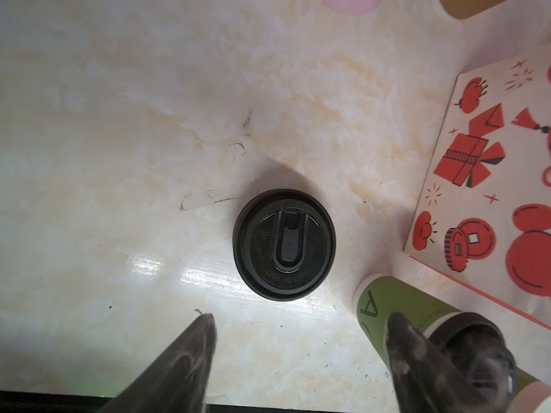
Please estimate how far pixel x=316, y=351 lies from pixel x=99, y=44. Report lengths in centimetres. 33 cm
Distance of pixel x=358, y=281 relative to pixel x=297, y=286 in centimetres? 11 cm
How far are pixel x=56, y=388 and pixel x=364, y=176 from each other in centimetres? 33 cm
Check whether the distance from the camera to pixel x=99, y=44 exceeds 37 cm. no
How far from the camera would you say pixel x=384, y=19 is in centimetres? 22 cm
